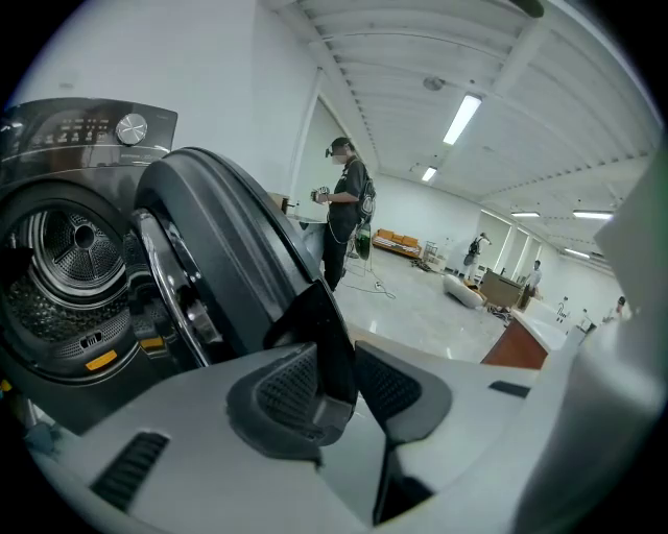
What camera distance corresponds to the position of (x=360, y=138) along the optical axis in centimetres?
292.0

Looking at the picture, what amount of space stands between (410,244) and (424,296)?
3.17m

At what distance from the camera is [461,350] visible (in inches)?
51.06

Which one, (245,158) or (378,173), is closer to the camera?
(245,158)

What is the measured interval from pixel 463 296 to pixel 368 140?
4025 mm

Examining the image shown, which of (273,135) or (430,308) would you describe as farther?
(430,308)

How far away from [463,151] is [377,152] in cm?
234.4

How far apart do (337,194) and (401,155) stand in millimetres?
3653

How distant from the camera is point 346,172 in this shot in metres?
1.29

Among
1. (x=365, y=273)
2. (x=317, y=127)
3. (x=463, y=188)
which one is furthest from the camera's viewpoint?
(x=463, y=188)

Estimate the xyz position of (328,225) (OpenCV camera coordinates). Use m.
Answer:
(-0.061, -0.402, 1.533)

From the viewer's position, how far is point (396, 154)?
3554mm

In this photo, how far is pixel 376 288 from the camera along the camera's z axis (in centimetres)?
230.7

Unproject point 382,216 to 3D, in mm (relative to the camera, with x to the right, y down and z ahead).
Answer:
(1695, -1756, 5275)

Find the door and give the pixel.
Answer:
(224, 241)

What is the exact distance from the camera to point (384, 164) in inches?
176.92

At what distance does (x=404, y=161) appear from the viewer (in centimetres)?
374.9

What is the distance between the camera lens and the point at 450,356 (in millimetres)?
1212
